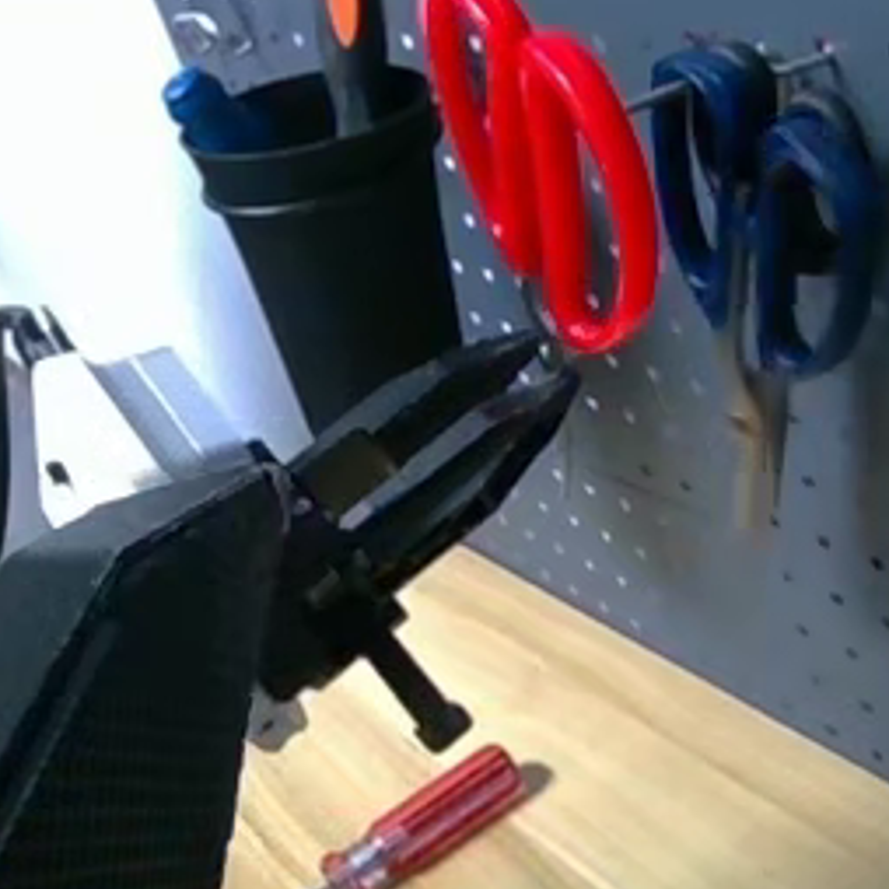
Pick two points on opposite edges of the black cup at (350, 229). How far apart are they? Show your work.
Actual size: about 6.9 cm
Endpoints: (251, 276), (435, 190)
Apparent size = sqrt((435 - 251)^2 + (276 - 190)^2) = 203 px
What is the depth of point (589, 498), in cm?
62.1
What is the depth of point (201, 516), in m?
0.086
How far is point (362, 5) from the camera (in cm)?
43.9
